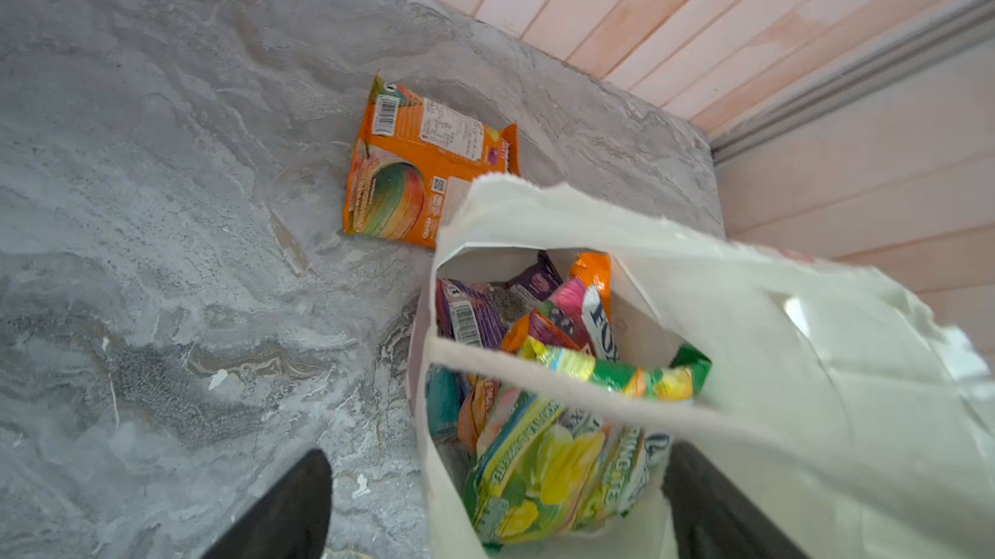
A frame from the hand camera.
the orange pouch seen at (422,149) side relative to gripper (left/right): Left
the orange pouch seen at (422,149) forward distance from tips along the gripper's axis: 26.9cm
